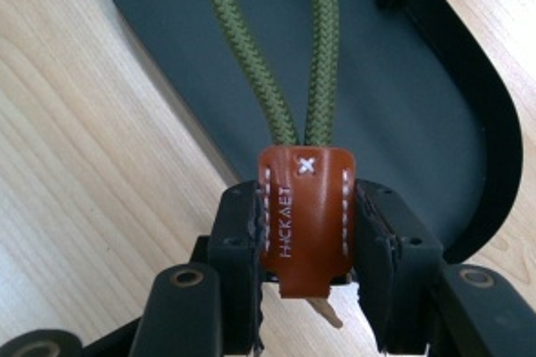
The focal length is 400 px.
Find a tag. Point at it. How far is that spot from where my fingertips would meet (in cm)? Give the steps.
Where the fingertips would meet: pixel (304, 214), depth ≈ 11.2 cm
Tag: pixel (303, 172), depth ≈ 8.2 cm
Ahead = object depth − fingertip depth = 8.2 − 11.2 = -3.0 cm
Right of the fingertips ≈ -0.3 cm
Down from the fingertips ≈ -1.0 cm
Straight-line distance = √(ahead² + right² + down²) = √((-3.0)² + (-0.3)² + (-1.0)²) = 3.2 cm
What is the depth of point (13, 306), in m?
0.213
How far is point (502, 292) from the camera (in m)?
0.064
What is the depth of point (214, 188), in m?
0.229
